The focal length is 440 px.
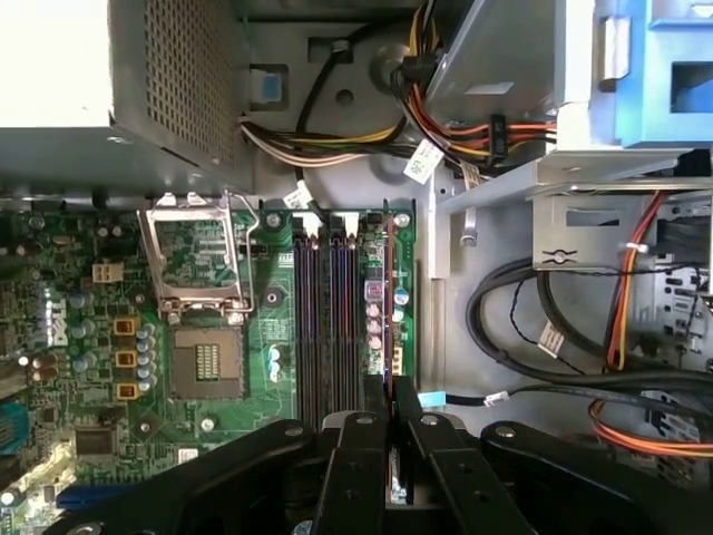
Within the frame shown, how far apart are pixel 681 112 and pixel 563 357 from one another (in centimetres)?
19.1

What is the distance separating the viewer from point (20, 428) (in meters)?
0.25

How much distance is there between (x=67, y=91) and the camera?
10.3 cm

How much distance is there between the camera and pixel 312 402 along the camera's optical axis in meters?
0.25

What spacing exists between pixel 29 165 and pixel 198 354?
13.0cm

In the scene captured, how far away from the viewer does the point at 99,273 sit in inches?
9.29

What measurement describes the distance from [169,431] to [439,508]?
213mm

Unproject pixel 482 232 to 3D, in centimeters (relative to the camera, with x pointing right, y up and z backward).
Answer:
(7.5, 2.4, -26.2)

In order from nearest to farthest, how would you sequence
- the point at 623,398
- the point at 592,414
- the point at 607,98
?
the point at 607,98
the point at 623,398
the point at 592,414

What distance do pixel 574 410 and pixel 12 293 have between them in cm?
33.3

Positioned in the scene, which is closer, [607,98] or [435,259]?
[607,98]

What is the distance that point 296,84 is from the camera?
0.25 meters

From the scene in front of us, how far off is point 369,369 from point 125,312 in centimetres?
14.0

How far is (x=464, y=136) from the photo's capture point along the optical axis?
0.22m

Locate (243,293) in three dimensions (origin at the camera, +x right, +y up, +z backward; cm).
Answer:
(-6.3, -1.2, -24.4)

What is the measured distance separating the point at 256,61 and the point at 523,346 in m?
0.23

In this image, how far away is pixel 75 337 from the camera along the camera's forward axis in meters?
0.24

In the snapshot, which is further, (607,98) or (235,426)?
(235,426)

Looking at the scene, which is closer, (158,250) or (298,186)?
(158,250)

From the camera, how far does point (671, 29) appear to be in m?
0.09

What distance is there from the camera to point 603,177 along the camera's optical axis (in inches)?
5.32

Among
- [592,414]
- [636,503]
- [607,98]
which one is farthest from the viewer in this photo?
[592,414]

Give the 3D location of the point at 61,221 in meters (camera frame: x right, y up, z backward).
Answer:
(-0.164, 0.029, -0.242)
